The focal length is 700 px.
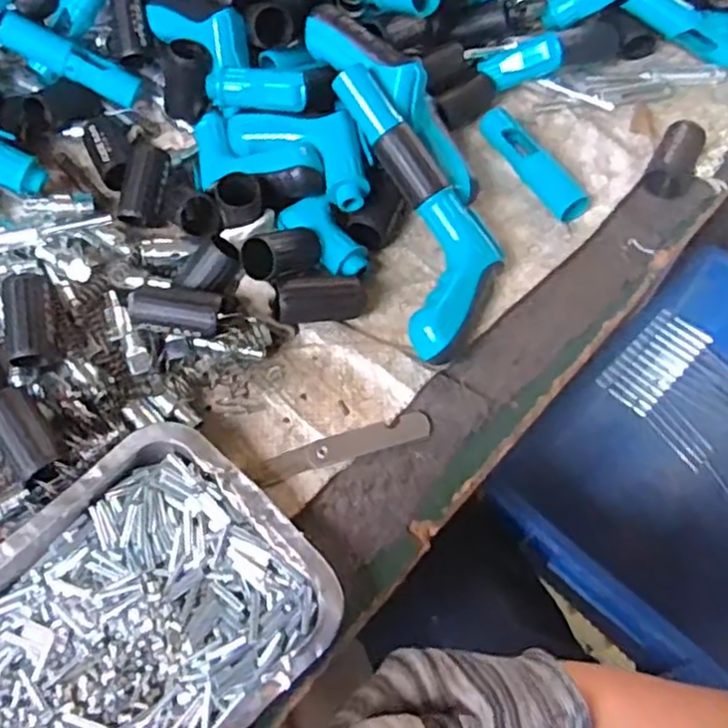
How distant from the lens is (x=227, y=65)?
0.583 metres

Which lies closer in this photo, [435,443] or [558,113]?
[435,443]

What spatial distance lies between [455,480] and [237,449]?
0.154 metres

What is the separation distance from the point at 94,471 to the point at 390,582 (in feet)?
0.674

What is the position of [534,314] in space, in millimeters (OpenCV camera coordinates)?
(133, -40, 553)

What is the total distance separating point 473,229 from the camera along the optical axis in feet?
1.794

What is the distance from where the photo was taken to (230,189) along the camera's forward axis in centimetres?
53.8

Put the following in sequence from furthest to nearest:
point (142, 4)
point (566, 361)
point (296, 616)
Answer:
point (142, 4) → point (566, 361) → point (296, 616)

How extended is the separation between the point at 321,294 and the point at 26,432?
0.719 ft

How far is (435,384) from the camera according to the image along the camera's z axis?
0.517 m

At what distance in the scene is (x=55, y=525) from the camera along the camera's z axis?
17.14 inches

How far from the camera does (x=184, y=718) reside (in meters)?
0.408

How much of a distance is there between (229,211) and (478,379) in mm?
231

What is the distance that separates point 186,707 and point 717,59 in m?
0.708

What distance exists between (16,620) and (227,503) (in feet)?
0.469

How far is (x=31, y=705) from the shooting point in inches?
16.21

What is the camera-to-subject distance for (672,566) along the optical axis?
2.536ft

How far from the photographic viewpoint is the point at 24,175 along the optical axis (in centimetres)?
56.1

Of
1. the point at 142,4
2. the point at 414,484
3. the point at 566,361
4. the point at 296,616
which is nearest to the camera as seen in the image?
the point at 296,616

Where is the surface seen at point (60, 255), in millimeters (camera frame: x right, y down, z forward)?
(-243, -87, 550)

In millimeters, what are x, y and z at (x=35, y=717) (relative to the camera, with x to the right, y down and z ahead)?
(-193, 206, 409)

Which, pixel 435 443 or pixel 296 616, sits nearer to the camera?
pixel 296 616

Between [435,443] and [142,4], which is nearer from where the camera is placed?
[435,443]
